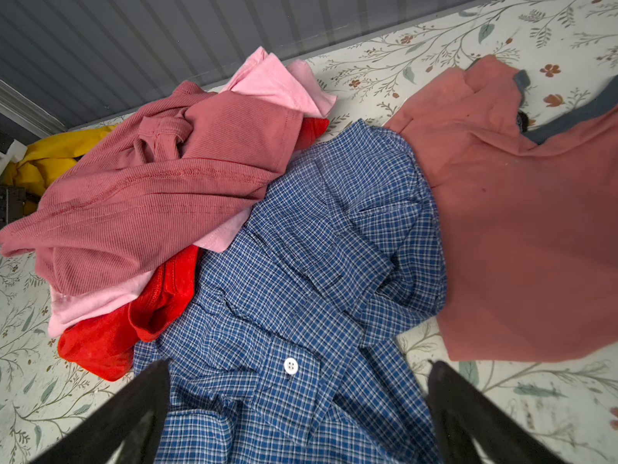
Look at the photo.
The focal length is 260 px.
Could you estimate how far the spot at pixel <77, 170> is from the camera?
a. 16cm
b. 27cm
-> b. 27cm
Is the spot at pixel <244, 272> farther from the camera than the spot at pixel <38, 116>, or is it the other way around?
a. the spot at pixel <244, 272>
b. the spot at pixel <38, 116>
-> b. the spot at pixel <38, 116>
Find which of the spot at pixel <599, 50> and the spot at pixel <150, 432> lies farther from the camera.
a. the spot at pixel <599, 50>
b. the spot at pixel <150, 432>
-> a. the spot at pixel <599, 50>
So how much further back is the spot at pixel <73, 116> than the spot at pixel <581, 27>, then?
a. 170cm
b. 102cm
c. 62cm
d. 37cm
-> d. 37cm
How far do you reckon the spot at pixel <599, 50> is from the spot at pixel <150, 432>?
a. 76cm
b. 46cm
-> b. 46cm
